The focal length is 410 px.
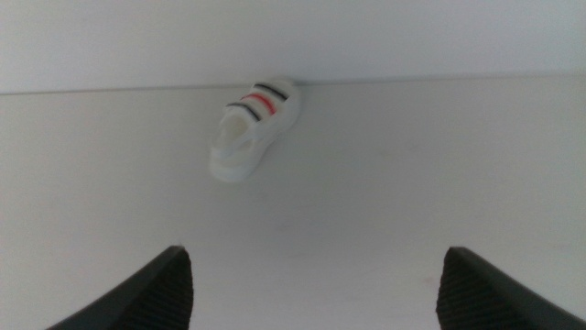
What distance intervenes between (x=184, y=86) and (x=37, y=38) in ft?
0.504

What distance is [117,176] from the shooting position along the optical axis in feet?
1.468

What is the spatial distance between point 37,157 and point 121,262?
0.582 feet

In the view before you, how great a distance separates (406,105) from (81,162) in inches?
14.19

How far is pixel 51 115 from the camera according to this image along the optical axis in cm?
50.0

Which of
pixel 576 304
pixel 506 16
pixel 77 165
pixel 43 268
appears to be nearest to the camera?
pixel 576 304

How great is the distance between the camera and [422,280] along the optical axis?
0.353 metres

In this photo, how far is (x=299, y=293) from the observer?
36.3 centimetres

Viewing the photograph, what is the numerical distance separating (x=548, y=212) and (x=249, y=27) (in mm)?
319

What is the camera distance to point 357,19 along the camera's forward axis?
0.386 meters

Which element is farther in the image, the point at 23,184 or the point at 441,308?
the point at 23,184

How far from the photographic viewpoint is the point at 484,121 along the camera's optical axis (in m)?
0.410

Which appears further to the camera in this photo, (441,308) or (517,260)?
(517,260)

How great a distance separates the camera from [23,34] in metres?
0.425

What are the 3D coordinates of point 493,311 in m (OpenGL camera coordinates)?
(0.044, -0.031, -0.090)

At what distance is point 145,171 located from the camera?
17.53 inches

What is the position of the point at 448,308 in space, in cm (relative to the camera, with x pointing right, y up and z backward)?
(4.4, -3.8, -11.2)

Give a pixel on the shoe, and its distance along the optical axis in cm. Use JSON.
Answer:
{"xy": [255, 128], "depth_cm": 39.3}
